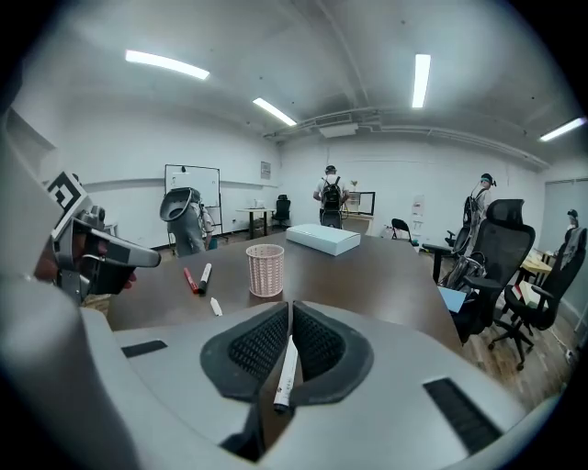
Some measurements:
Prompt: delta depth the spot at pixel (298, 207) vs the spot at pixel (263, 228)? No need to be exact. Write numbers in words.
Response: Sixty-nine centimetres

Prompt: Looking at this photo, what's the depth of the spot at pixel (319, 123)? No need to be exact. Write numbers in words.
Response: Two hundred ninety-seven centimetres

Prompt: Which is the closer of the two, the spot at pixel (267, 145) or the spot at pixel (197, 156)?
Response: The spot at pixel (197, 156)

Prompt: Which of the spot at pixel (207, 301) and the spot at pixel (296, 149) is the camera farther from?
Response: The spot at pixel (296, 149)

